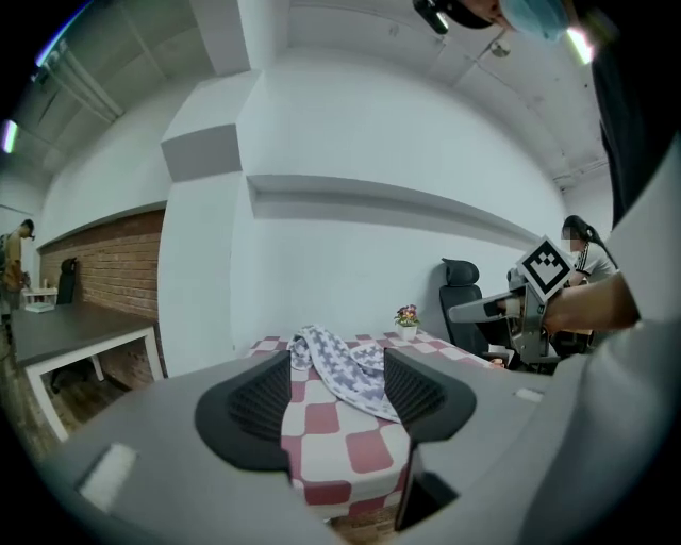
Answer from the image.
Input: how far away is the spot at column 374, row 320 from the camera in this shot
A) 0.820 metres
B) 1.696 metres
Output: A
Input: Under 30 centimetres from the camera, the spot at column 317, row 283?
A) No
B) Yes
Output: A
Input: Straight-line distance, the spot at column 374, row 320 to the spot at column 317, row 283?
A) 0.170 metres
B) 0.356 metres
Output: B
